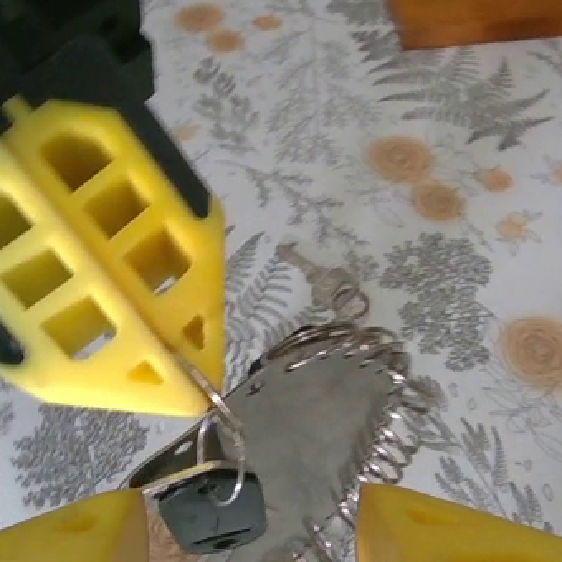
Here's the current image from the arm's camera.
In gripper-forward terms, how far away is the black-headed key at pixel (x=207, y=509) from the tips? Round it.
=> 3 centimetres.
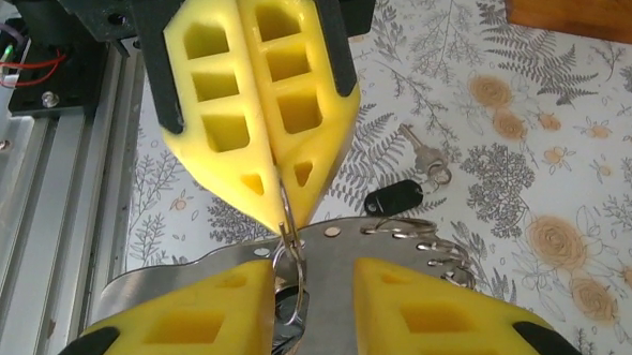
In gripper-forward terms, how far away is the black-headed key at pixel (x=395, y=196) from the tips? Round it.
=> 19 centimetres.
